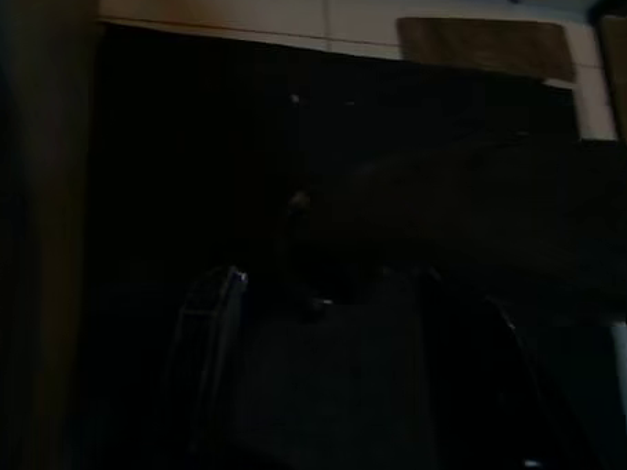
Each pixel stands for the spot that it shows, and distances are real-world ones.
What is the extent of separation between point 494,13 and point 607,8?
0.253m

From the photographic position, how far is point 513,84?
0.979 meters

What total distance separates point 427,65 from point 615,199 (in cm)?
75.2

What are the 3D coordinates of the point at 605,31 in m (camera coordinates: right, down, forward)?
(0.570, -0.400, 1.109)

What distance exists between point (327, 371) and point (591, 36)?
821 millimetres

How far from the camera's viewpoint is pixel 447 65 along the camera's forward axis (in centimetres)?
96.1

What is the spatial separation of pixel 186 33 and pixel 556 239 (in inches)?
28.29

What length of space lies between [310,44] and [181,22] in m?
0.208

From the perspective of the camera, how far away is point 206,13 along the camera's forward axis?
85.3cm

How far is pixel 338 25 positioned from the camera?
36.12 inches

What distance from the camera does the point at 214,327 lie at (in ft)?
0.267

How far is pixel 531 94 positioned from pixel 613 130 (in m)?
0.168

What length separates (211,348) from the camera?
8.2 centimetres

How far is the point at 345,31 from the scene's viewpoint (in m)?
0.919

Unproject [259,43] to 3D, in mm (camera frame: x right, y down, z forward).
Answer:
(-85, -303, 864)

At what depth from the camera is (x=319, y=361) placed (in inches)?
30.07

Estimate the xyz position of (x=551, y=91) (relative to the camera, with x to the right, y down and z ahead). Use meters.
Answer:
(0.420, -0.255, 1.003)

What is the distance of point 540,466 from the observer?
0.236 ft
